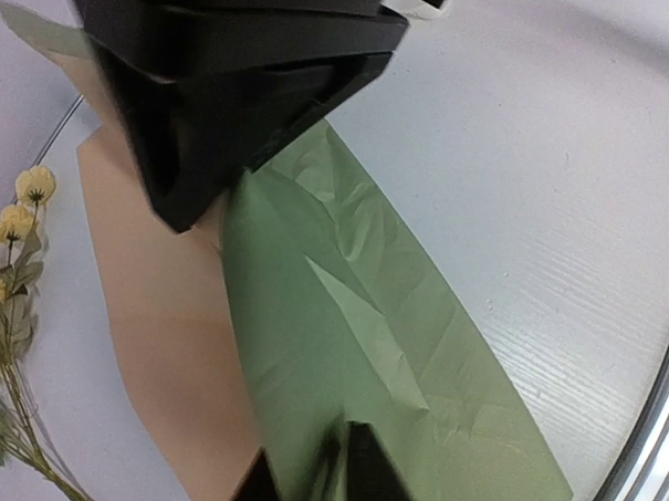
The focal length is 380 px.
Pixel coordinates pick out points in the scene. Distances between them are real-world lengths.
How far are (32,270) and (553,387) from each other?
0.525 m

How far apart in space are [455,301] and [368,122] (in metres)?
0.164

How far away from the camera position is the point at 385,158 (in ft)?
0.973

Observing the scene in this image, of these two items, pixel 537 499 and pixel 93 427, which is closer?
pixel 537 499

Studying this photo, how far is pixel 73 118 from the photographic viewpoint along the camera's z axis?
400 mm

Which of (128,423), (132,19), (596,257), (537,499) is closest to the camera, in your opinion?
(132,19)

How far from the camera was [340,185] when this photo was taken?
296 mm

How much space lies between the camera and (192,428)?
0.264m

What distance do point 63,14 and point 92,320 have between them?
0.404 metres

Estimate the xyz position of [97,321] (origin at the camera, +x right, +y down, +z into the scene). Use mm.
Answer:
(-227, 69, 309)

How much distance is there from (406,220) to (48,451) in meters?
0.436

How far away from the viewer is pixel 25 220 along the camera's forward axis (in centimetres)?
33.3

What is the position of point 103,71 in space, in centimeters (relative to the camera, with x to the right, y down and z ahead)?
(-5.6, -4.3, 7.2)

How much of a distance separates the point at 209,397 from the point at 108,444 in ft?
0.426

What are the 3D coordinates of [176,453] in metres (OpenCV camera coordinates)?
(-0.130, 0.169, 0.262)

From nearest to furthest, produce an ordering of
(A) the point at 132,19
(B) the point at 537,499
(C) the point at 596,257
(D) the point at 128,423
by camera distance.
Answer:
(A) the point at 132,19 < (B) the point at 537,499 < (C) the point at 596,257 < (D) the point at 128,423

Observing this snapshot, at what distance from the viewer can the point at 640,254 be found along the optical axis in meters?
0.235

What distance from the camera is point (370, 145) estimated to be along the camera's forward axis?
0.302m

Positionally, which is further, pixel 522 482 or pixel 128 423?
pixel 128 423

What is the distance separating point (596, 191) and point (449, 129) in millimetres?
136

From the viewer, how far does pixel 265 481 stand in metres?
0.066

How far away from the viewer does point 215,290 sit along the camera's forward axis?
0.290m

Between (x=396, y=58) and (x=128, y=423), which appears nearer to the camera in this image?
(x=128, y=423)
